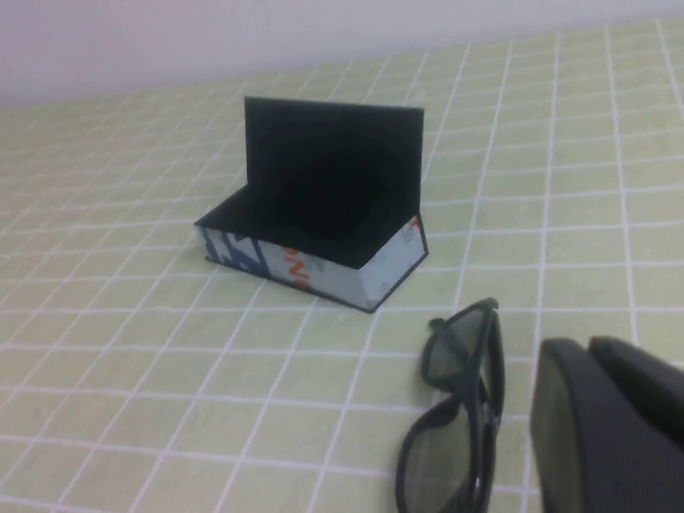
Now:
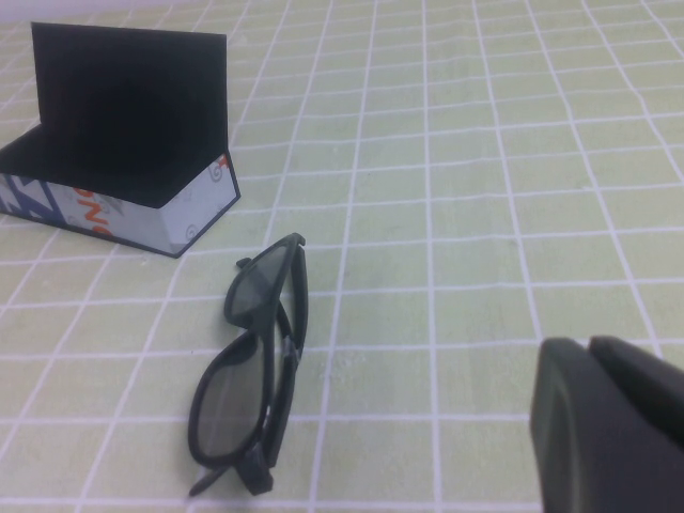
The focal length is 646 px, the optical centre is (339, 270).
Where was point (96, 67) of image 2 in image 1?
[304, 136]
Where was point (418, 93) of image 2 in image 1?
[609, 146]
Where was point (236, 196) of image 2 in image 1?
[425, 253]
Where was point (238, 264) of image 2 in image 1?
[431, 324]
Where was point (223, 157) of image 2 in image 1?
[415, 218]
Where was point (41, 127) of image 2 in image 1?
[247, 188]
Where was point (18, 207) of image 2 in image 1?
[230, 259]
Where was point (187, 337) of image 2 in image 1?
[386, 393]
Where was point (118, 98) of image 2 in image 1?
[322, 164]
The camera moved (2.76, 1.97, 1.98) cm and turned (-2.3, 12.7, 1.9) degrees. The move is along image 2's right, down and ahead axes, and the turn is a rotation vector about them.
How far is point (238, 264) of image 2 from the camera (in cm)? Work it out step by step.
In image 1: (431, 324)
Lens distortion: small
With the camera's turn undone = (431, 324) rotated by (2.3, -12.7, -1.9) degrees = (288, 297)
Shift in x = 288 − 238 = 50 px
Pixels from centre = 288 − 339 = -51 px
Depth = (focal length × move right − pixels from centre × move ahead) ÷ shift = (646 × 2.76 − (-51) × 1.98) ÷ 50 = (1782.96 − (-100.98)) ÷ 50 = 1883.94 ÷ 50 = 37.7 cm
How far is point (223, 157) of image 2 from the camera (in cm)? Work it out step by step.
In image 1: (415, 218)
Lens distortion: small
With the camera's turn undone = (415, 218) rotated by (2.3, -12.7, -1.9) degrees = (269, 192)
Shift in x = 269 − 223 = 46 px
Pixels from centre = 269 − 339 = -70 px
Depth = (focal length × move right − pixels from centre × move ahead) ÷ shift = (646 × 2.76 − (-70) × 1.98) ÷ 46 = (1782.96 − (-138.6)) ÷ 46 = 1921.56 ÷ 46 = 41.8 cm
